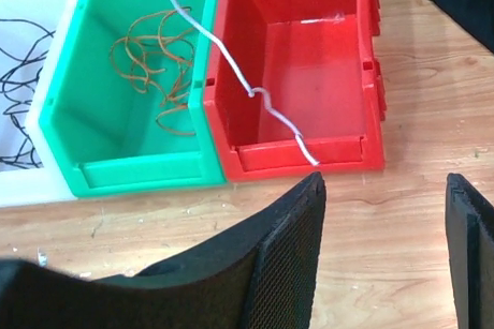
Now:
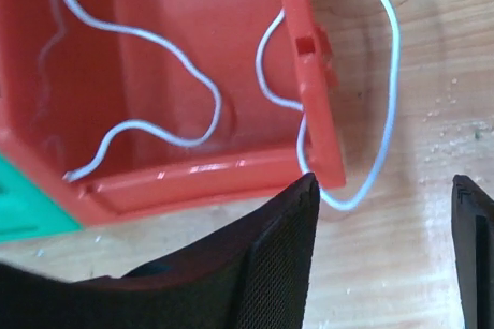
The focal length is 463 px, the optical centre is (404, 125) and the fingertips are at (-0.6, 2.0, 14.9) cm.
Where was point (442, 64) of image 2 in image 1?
[455, 111]
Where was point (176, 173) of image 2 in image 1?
[286, 144]
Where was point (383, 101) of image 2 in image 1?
[414, 131]
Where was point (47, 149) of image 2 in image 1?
[225, 115]
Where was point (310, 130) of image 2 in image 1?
[366, 119]
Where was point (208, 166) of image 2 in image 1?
[304, 142]
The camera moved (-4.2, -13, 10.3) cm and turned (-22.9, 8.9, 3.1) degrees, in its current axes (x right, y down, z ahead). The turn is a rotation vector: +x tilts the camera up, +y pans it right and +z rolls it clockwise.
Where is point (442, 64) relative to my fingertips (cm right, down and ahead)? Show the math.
In image 1: (455, 111)
Lens distortion: small
With the camera's turn undone = (455, 111) rotated by (22.9, -8.9, -3.1) degrees = (377, -88)
Parallax in y = -88 - 64 = -152 px
Pixels from centre = -88 - 125 = -213 px
Depth = (focal length * move down - pixels from centre * move ahead) / parallax = (463 * (-13) - (-213) * 10.3) / (-152) = (-6019 - (-2193.9)) / (-152) = -3825.1 / (-152) = 25.2 cm
Right of the camera = (x - centre x) * depth / focal length = (442 - 404) * 25.2 / 463 = 2.1 cm
Down from the camera = (y - centre y) * depth / focal length = (64 - 125) * 25.2 / 463 = -3.3 cm
Offset = (right, down, depth) - fingertips = (2.1, -3.3, 25.2) - (-0.6, 2.0, 14.9) = (2.7, -5.3, 10.3) cm
Would the fingertips close on that exact spot? no
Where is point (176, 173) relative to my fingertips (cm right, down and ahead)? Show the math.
In image 1: (286, 144)
Lens distortion: small
With the camera's turn undone = (286, 144) rotated by (22.9, -8.9, -3.1) degrees = (190, -44)
Parallax in y = -44 - 173 = -217 px
Pixels from centre = -44 - 125 = -169 px
Depth = (focal length * move down - pixels from centre * move ahead) / parallax = (463 * (-13) - (-169) * 10.3) / (-217) = (-6019 - (-1740.7)) / (-217) = -4278.3 / (-217) = 19.7 cm
Right of the camera = (x - centre x) * depth / focal length = (176 - 404) * 19.7 / 463 = -9.7 cm
Down from the camera = (y - centre y) * depth / focal length = (173 - 125) * 19.7 / 463 = 2.0 cm
Offset = (right, down, depth) - fingertips = (-9.7, 2.0, 19.7) - (-0.6, 2.0, 14.9) = (-9.1, 0.0, 4.8) cm
Would the fingertips close on that exact spot? no
